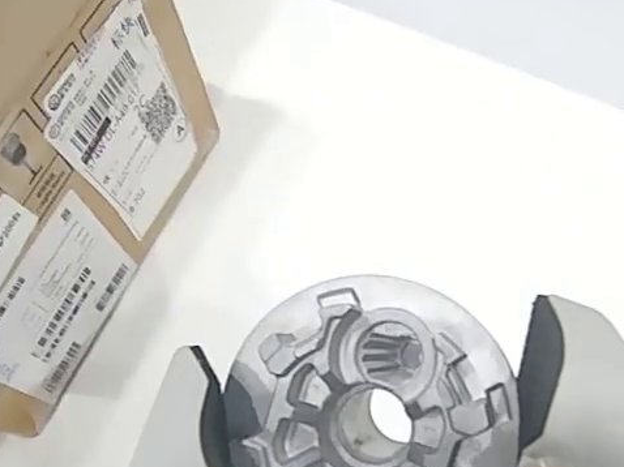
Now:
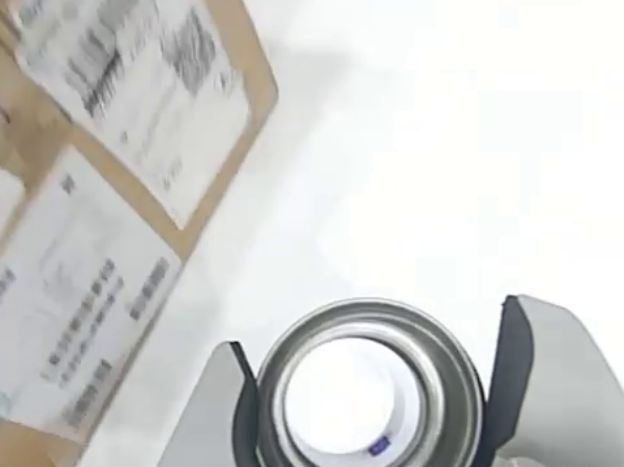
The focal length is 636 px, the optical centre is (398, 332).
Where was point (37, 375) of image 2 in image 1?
[29, 352]
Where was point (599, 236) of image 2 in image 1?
[456, 268]
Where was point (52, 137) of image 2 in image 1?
[60, 183]
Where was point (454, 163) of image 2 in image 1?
[355, 204]
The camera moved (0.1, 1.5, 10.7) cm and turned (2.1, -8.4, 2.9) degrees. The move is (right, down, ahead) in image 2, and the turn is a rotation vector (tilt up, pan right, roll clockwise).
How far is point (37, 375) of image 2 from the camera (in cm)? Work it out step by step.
In image 1: (29, 352)
Lens distortion: small
With the camera's turn undone = (29, 352) rotated by (-2.1, 8.4, -2.9) degrees = (146, 388)
Shift in x = 146 − 37 = 109 px
Pixels from centre = 146 − 398 = -252 px
Depth = (focal length × move right − pixels from centre × move ahead) / shift = (636 × 0.1 − (-252) × 10.7) / 109 = (63.6 − (-2696.4)) / 109 = 2760 / 109 = 25.3 cm
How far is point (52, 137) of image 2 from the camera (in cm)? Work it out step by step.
In image 1: (60, 183)
Lens distortion: too large to triangulate
Estimated depth ≈ 22.2 cm
